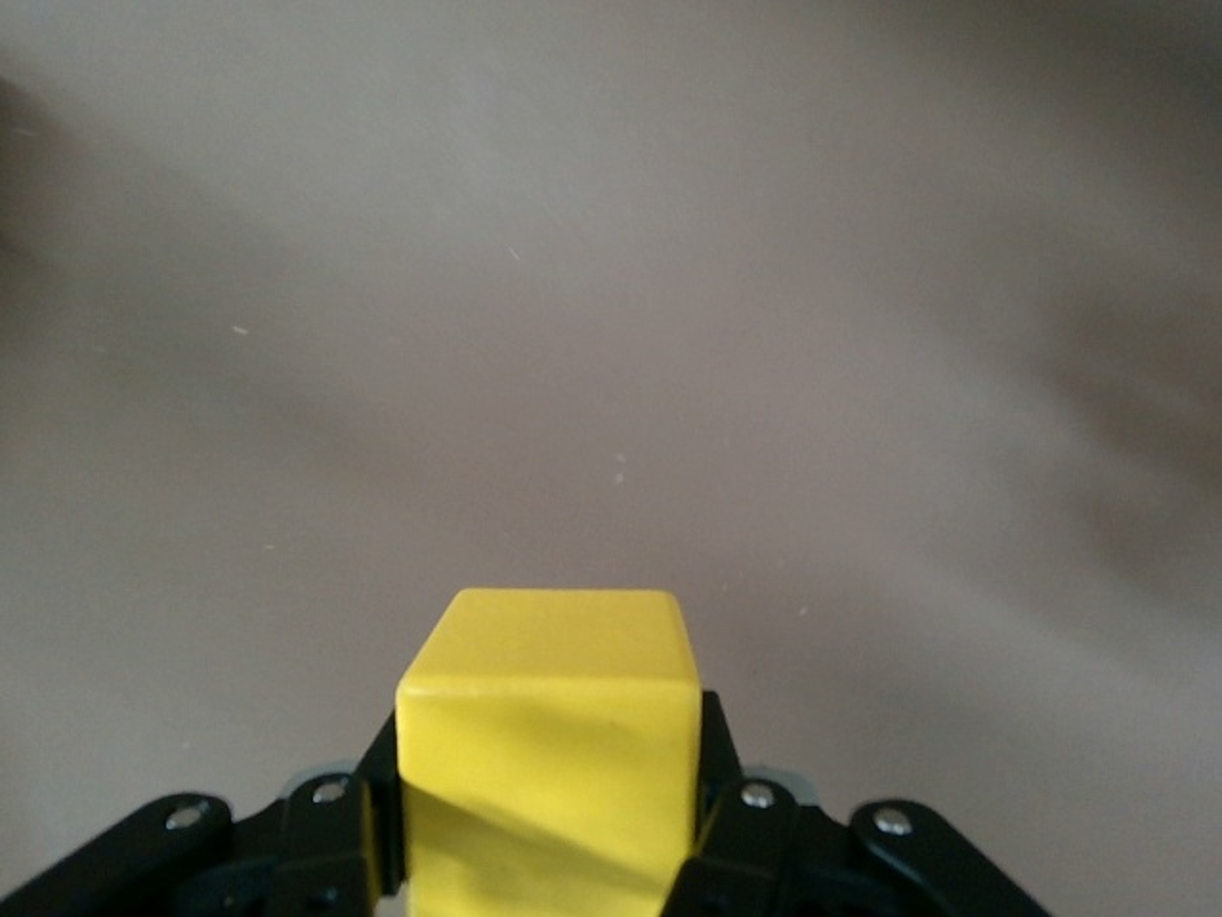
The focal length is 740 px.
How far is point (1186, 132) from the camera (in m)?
0.424
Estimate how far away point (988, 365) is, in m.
0.452
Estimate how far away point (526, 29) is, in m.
0.451
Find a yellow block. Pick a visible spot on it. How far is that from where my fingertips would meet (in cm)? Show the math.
Where the fingertips would meet: pixel (567, 730), depth ≈ 16.4 cm
Yellow block: pixel (548, 705), depth ≈ 12.3 cm
Ahead = object depth − fingertip depth = 12.3 − 16.4 = -4.1 cm
Right of the fingertips ≈ 0.0 cm
Down from the fingertips ≈ -1.9 cm
Straight-line distance = √(ahead² + right² + down²) = √((-4.1)² + 0.0² + (-1.9)²) = 4.5 cm
